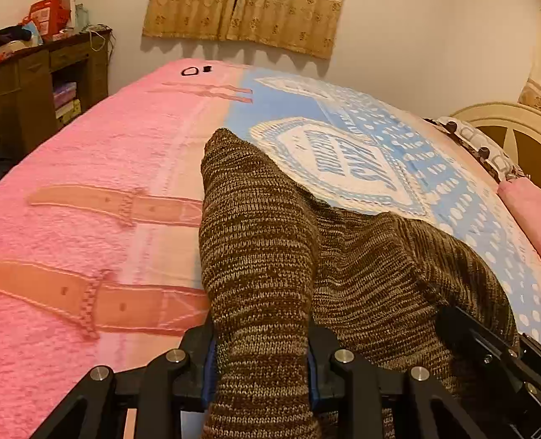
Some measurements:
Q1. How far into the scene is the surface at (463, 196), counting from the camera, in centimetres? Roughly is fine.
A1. 53 centimetres

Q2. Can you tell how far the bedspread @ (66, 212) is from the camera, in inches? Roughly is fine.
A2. 8 inches

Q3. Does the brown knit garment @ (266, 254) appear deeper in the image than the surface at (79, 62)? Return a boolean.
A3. false

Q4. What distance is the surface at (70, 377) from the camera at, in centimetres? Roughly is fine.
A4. 11 centimetres

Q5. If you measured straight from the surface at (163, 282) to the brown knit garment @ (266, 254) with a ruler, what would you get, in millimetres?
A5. 123 millimetres

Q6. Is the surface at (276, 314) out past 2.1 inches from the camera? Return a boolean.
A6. true

